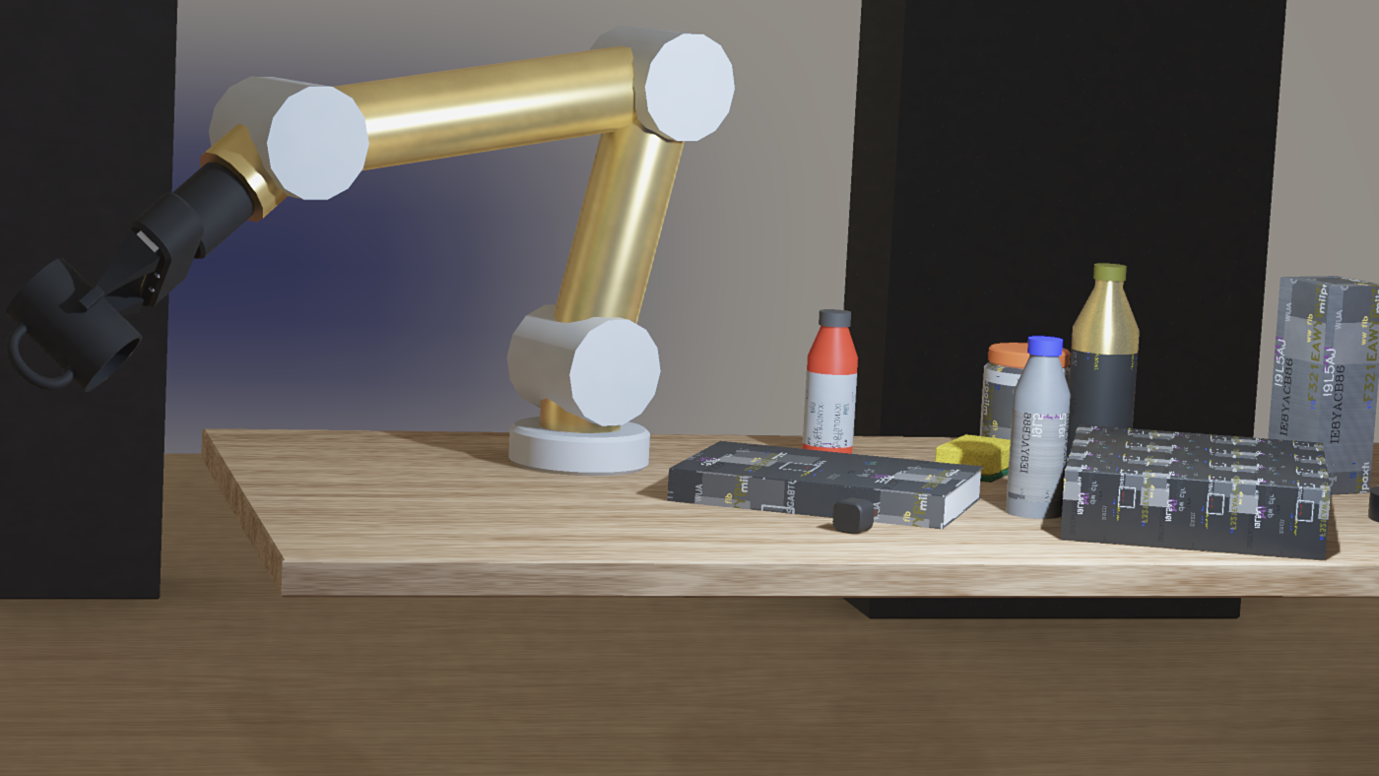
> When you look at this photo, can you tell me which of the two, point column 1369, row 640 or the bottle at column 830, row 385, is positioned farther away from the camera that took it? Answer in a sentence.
Of point column 1369, row 640 and the bottle at column 830, row 385, the one with the larger depth is point column 1369, row 640.
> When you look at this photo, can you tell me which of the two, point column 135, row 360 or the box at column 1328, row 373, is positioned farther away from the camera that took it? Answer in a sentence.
Of point column 135, row 360 and the box at column 1328, row 373, the one with the larger depth is point column 135, row 360.
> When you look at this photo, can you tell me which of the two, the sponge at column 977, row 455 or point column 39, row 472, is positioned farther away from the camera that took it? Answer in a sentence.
Of the sponge at column 977, row 455 and point column 39, row 472, the one with the larger depth is point column 39, row 472.
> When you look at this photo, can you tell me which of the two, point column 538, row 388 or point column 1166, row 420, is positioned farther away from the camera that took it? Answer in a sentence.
Of point column 538, row 388 and point column 1166, row 420, the one with the larger depth is point column 1166, row 420.
